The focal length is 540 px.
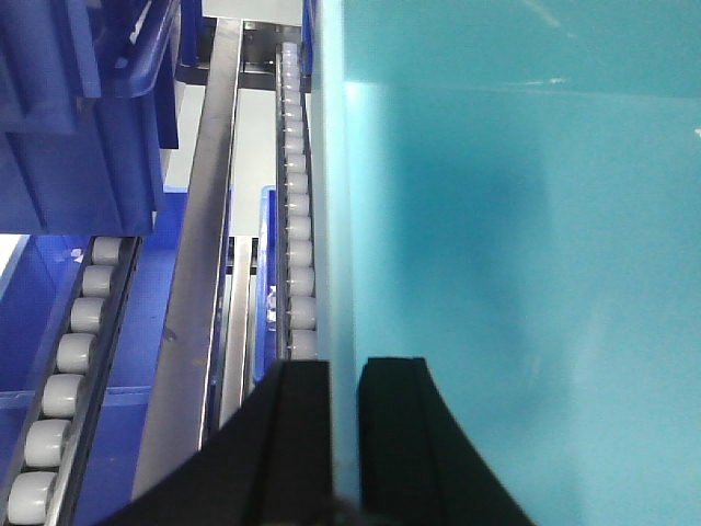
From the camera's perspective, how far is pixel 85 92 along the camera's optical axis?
322 millimetres

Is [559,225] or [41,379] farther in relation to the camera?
[41,379]

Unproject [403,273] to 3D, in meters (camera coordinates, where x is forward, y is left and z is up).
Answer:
(0.207, -0.026, -0.013)

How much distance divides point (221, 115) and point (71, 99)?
12.11 inches

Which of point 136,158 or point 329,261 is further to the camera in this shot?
point 136,158

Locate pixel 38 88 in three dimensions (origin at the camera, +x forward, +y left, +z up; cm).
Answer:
(30.9, 16.8, 8.6)

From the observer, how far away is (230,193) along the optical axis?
21.26 inches

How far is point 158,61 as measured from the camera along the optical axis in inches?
15.72

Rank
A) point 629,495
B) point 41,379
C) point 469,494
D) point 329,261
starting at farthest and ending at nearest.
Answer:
point 41,379 > point 629,495 > point 329,261 > point 469,494

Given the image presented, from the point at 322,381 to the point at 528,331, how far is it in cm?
12.4

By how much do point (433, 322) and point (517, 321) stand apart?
1.22 inches

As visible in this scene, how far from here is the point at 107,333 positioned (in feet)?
1.494

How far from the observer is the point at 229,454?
8.0 centimetres

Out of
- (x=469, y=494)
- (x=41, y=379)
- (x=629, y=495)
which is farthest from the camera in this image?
(x=41, y=379)

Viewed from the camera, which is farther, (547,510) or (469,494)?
(547,510)

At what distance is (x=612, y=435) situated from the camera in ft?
0.642

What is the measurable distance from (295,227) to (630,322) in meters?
0.382

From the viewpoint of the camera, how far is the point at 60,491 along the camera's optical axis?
13.52 inches

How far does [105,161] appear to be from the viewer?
44.2cm

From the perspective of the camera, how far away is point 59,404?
1.241 ft

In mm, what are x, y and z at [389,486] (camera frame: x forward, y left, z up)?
(76, -7, -34)

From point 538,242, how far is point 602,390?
5.8 centimetres

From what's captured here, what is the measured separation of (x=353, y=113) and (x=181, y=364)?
243 millimetres
